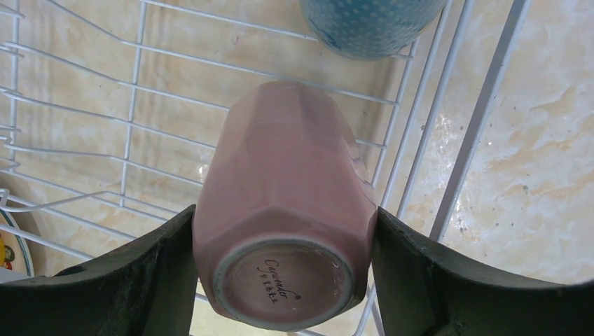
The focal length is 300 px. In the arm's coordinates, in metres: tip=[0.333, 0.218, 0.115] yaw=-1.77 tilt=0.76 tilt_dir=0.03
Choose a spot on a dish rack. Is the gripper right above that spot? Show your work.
Dish rack: pixel (19, 50)
Going straight down, the gripper lands at: (289, 211)
Error right in the picture: about -0.268 m
Error up in the picture: about 0.107 m
Picture right, in the arm's axes = (cos(yaw), sin(yaw)) = (cos(-1.77), sin(-1.77)) = (-0.198, -0.980)
Picture up, in the arm's axes = (-sin(yaw), cos(yaw)) = (0.980, -0.198)
Move = error right * picture right + error up * picture up = -0.268 * (-0.198, -0.980) + 0.107 * (0.980, -0.198) = (0.158, 0.241) m
New position = tip + move = (0.333, 0.218) + (0.158, 0.241) = (0.491, 0.459) m
Distance to move = sqrt(0.158^2 + 0.241^2) = 0.288 m
Lined up (within 0.02 m)? 0.288 >= 0.02, so no
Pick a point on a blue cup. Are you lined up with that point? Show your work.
Blue cup: pixel (365, 28)
Going straight down, the gripper lands at: (289, 211)
Error right in the picture: about 0.033 m
Error up in the picture: about 0.083 m
Picture right, in the arm's axes = (cos(yaw), sin(yaw)) = (cos(-1.77), sin(-1.77)) = (-0.198, -0.980)
Picture up, in the arm's axes = (-sin(yaw), cos(yaw)) = (0.980, -0.198)
Move = error right * picture right + error up * picture up = 0.033 * (-0.198, -0.980) + 0.083 * (0.980, -0.198) = (0.075, -0.049) m
New position = tip + move = (0.333, 0.218) + (0.075, -0.049) = (0.408, 0.169) m
Distance to move = sqrt(0.075^2 + (-0.049)^2) = 0.090 m
Lined up (within 0.02 m)? 0.090 >= 0.02, so no
